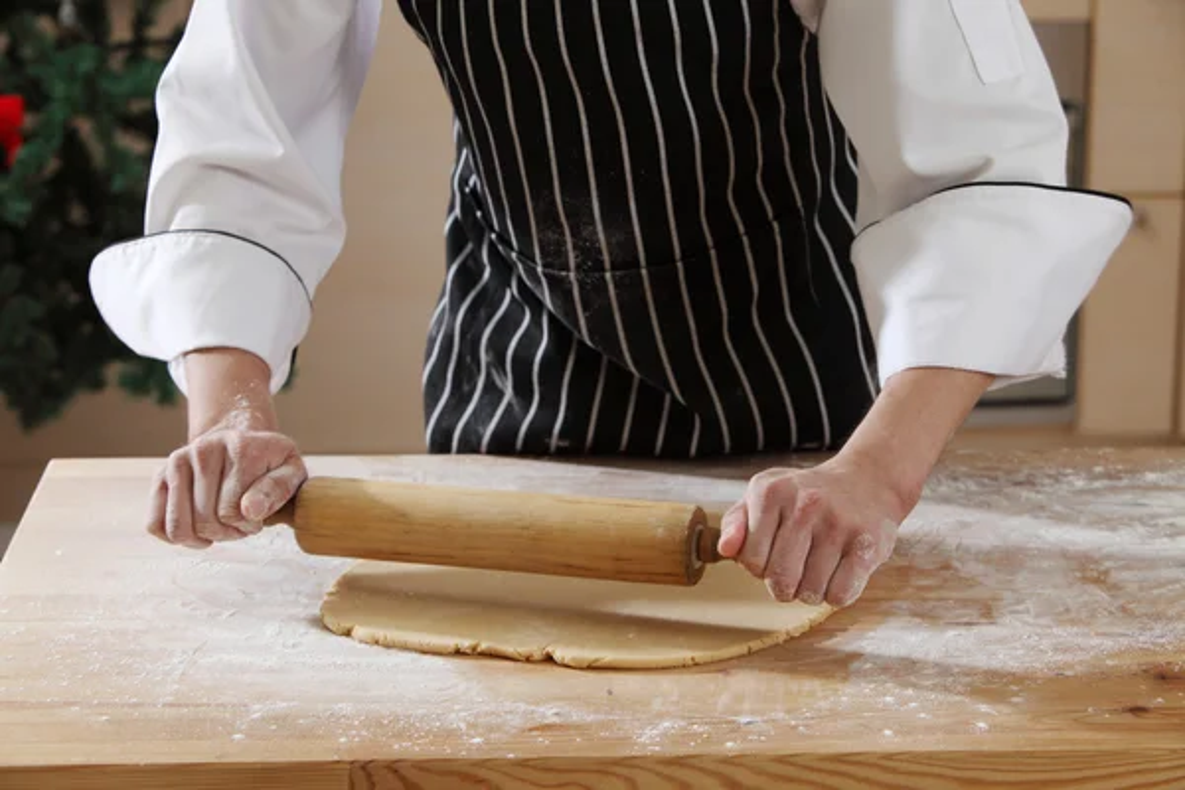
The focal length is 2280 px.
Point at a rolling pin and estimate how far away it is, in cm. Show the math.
Pixel: (504, 530)
Opposite edges: (271, 518), (713, 546)
Size in pixels = √((713 − 271)² + (546 − 518)²) = 443 px
True size ≈ 26.9 cm
Distance from the camera = focal length × true size / size in pixels = 2280 × 26.9 / 443 = 138.4 cm
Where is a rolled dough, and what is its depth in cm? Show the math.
Pixel: (563, 617)
Opposite edges: (322, 605), (820, 621)
Size in pixels = √((820 − 322)² + (621 − 605)²) = 498 px
True size ≈ 30.3 cm
Distance from the camera = focal length × true size / size in pixels = 2280 × 30.3 / 498 = 138.7 cm
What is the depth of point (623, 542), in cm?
135.4
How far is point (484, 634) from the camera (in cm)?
135.4
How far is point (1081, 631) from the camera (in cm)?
135.1
